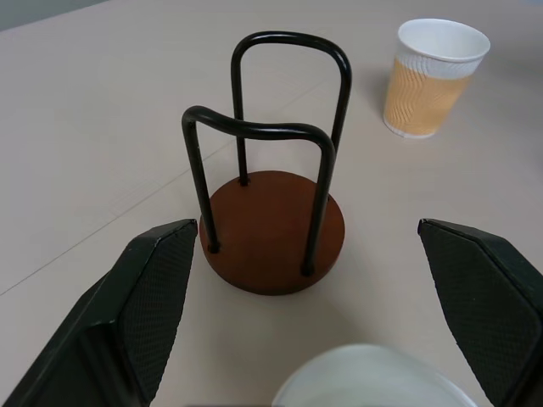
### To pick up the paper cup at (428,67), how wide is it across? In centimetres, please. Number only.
5.9

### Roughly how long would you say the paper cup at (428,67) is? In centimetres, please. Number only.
9.9

